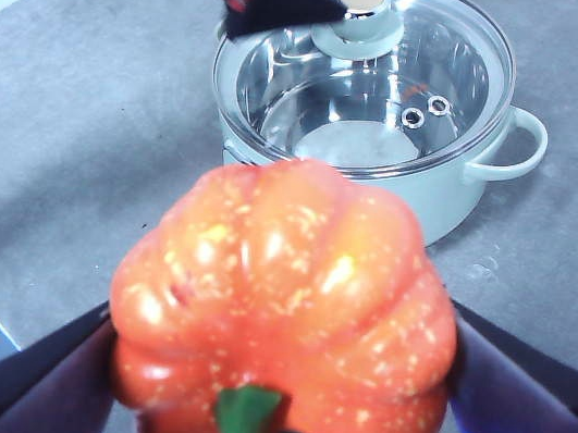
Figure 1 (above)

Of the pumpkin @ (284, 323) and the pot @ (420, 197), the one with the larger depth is the pot.
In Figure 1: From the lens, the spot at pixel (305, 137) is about 519 millimeters away.
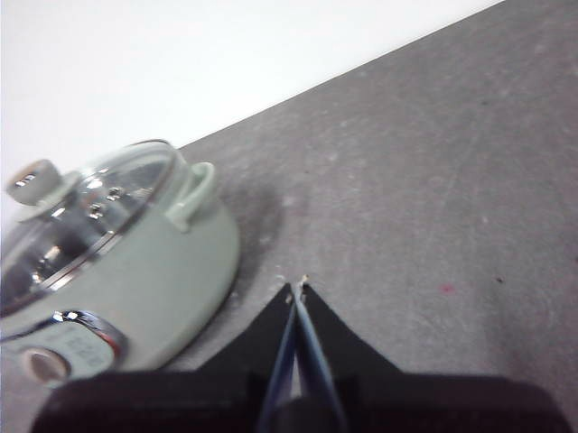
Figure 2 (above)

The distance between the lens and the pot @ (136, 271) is 324 millimeters.
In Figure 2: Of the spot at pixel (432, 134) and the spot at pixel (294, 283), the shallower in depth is the spot at pixel (294, 283).
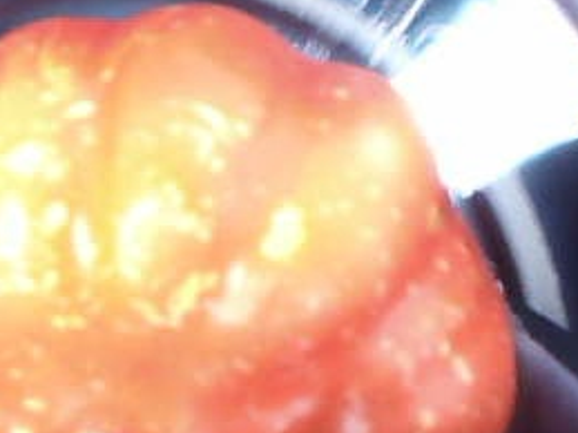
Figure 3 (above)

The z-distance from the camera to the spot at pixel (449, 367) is 101 millimeters.
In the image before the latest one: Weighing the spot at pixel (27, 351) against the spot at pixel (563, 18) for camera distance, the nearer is the spot at pixel (27, 351).
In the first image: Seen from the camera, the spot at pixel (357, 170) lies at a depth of 339 millimeters.
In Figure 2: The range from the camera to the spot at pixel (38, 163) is 372 millimeters.
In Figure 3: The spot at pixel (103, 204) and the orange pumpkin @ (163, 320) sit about 12 millimeters from each other.
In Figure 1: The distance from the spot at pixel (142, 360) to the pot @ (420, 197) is 299 millimeters.
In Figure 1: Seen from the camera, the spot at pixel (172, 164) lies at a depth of 539 millimeters.
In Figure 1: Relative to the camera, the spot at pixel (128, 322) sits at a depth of 90 millimeters.
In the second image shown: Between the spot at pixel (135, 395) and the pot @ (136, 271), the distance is 292 millimeters.
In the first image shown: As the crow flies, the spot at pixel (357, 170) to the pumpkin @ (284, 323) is 264 millimeters.
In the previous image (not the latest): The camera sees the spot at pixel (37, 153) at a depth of 880 millimeters.
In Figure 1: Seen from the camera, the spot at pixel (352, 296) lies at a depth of 84 millimeters.
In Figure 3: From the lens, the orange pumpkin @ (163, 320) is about 91 millimeters away.
